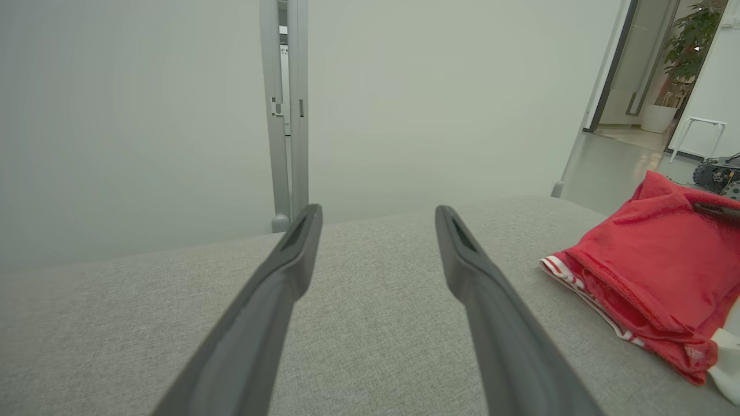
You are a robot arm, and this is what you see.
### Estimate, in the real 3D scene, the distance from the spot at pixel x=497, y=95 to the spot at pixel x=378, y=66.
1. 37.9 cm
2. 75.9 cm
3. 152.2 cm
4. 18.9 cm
1

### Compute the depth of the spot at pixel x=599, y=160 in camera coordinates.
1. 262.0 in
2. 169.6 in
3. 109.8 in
3

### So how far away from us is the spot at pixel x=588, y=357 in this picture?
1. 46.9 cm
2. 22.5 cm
2

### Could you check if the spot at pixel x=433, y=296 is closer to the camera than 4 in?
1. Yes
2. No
2

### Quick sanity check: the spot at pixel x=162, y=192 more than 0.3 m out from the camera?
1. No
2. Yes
2

